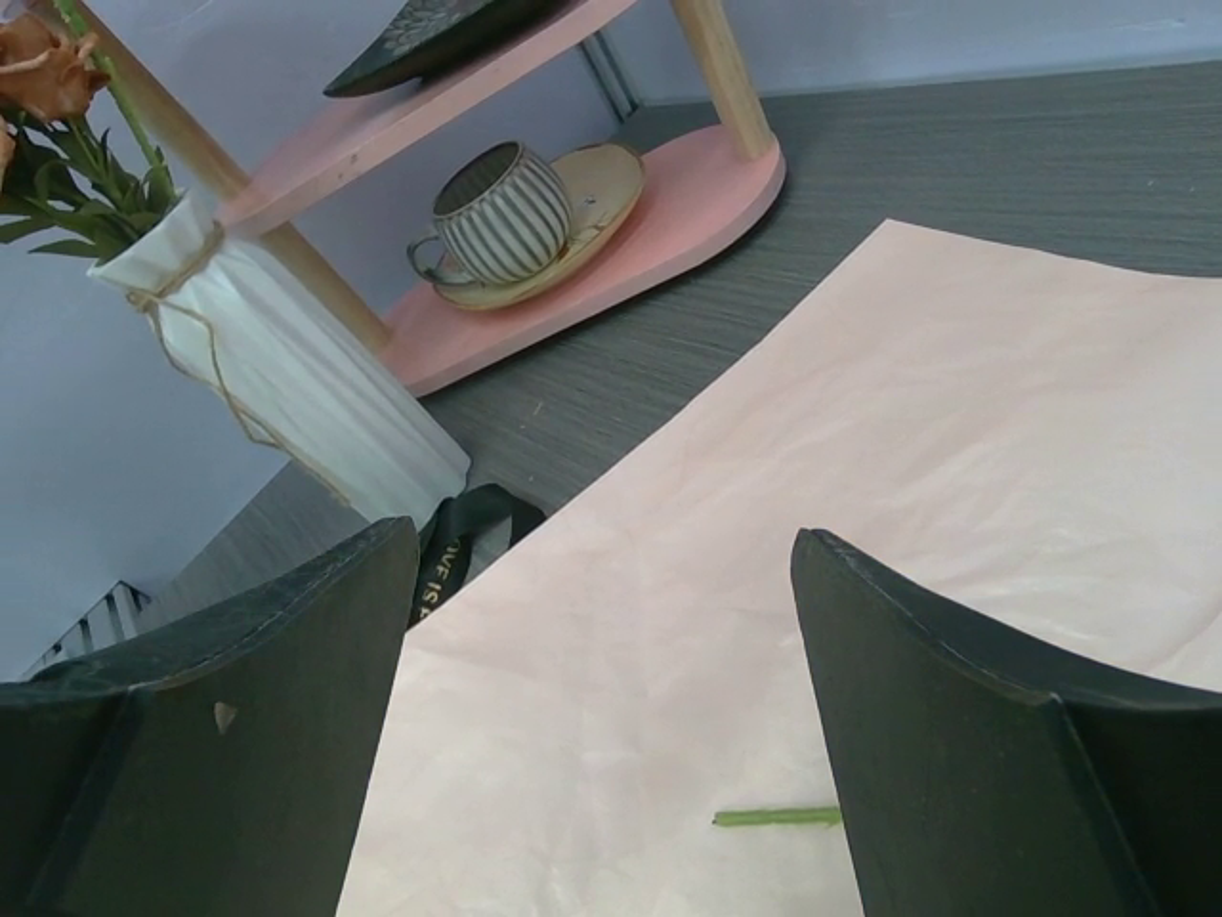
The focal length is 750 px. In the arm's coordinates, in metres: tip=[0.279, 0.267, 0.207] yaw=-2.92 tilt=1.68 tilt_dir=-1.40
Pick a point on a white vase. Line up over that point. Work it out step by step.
White vase: pixel (308, 392)
Spot straight below the gripper: (854, 851)
Gap right in the image: about -0.223 m
Gap up in the image: about 0.239 m
Image right, in the arm's axes = (cos(yaw), sin(yaw)) = (cos(-2.92), sin(-2.92)) = (-0.976, -0.220)
Image up, in the arm's axes = (-sin(yaw), cos(yaw)) = (0.220, -0.976)
Move = gap right * image right + gap up * image up = -0.223 * (-0.976, -0.220) + 0.239 * (0.220, -0.976) = (0.270, -0.184) m
Goal = tip + move = (0.279, 0.267) + (0.270, -0.184) = (0.549, 0.083) m
Distance to move = sqrt(0.270^2 + (-0.184)^2) = 0.327 m
Lined up before the move (within 0.02 m)? 0.327 >= 0.02, so no
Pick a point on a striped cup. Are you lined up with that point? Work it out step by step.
Striped cup: pixel (503, 214)
Spot straight below the gripper: (854, 851)
Gap right in the image: about -0.125 m
Gap up in the image: about 0.402 m
Image right, in the arm's axes = (cos(yaw), sin(yaw)) = (cos(-2.92), sin(-2.92)) = (-0.976, -0.220)
Image up, in the arm's axes = (-sin(yaw), cos(yaw)) = (0.220, -0.976)
Move = gap right * image right + gap up * image up = -0.125 * (-0.976, -0.220) + 0.402 * (0.220, -0.976) = (0.210, -0.365) m
Goal = tip + move = (0.279, 0.267) + (0.210, -0.365) = (0.489, -0.098) m
Distance to move = sqrt(0.210^2 + (-0.365)^2) = 0.421 m
Lined up (within 0.02 m)? 0.421 >= 0.02, so no
